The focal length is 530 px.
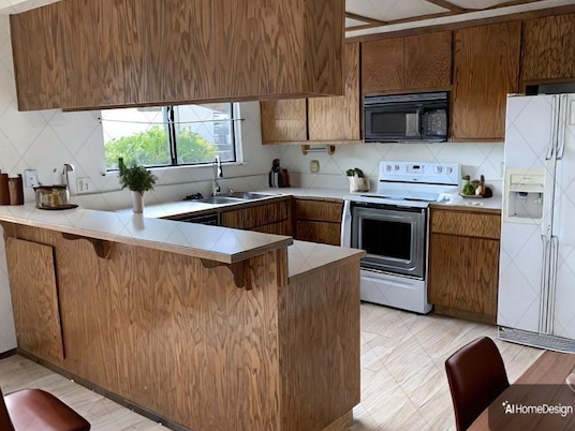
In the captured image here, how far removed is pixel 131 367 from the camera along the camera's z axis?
2794 mm

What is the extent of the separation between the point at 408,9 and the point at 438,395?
8.29ft

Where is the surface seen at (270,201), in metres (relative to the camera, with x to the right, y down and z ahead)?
(-0.14, -0.13, 4.69)

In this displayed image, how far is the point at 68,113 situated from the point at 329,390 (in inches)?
101

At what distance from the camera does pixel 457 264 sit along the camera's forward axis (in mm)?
3950

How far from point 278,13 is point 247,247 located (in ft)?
2.84

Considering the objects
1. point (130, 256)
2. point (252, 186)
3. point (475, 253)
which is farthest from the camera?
point (252, 186)

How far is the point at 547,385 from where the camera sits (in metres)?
1.55

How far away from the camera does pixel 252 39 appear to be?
6.76 feet

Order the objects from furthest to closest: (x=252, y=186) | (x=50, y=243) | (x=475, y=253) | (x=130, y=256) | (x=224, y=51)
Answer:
(x=252, y=186), (x=475, y=253), (x=50, y=243), (x=130, y=256), (x=224, y=51)

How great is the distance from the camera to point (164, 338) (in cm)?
258

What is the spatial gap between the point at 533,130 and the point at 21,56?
10.7 ft

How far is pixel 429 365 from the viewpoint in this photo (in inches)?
130

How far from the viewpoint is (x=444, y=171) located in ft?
14.8

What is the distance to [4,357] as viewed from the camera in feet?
11.7

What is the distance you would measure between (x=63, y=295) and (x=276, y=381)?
160 centimetres

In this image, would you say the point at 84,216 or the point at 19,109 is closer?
the point at 84,216

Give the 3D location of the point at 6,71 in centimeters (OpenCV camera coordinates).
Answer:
(-175, -90, 341)

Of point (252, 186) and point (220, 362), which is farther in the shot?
point (252, 186)

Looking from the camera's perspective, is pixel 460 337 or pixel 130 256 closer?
pixel 130 256

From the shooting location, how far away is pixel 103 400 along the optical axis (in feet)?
9.78

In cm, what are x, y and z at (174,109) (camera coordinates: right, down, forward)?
(-97, -90, 461)

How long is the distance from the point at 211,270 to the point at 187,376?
1.86 feet
